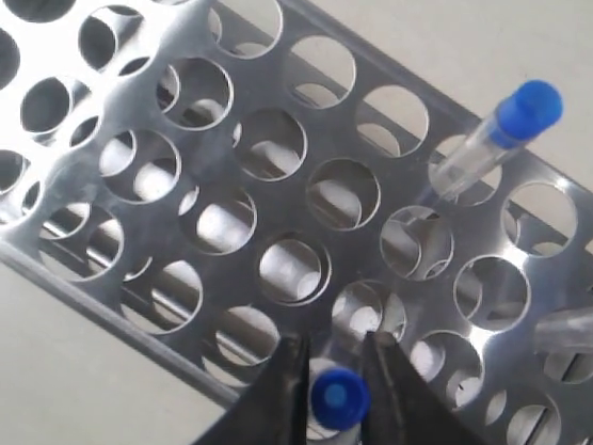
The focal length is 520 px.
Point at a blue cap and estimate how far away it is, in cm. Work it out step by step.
Location: (534, 108)
Edges: (516, 92), (544, 131)
Span in the image = √((544 - 516)² + (131 - 92)²) = 48 px
Actual span ≈ 1.1 cm
Depth = focal length · actual span / span in the image = 520 · 1.1 / 48 = 11.9 cm
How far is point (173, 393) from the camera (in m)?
0.23
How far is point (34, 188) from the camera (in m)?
0.15
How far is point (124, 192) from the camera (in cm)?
15.4
